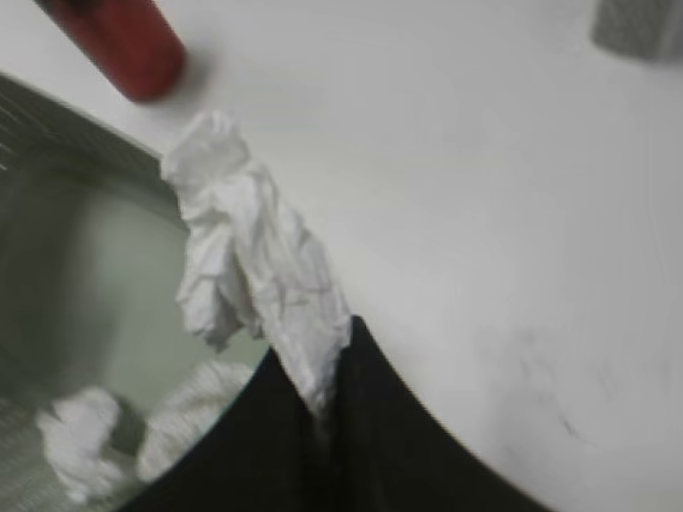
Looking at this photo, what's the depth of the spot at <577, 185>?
11.5in
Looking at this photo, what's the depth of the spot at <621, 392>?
10.3in
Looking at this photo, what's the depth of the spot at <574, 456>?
10.1in
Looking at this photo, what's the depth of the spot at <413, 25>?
13.4in
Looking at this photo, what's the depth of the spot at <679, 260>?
10.7in
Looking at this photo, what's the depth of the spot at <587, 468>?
10.0in
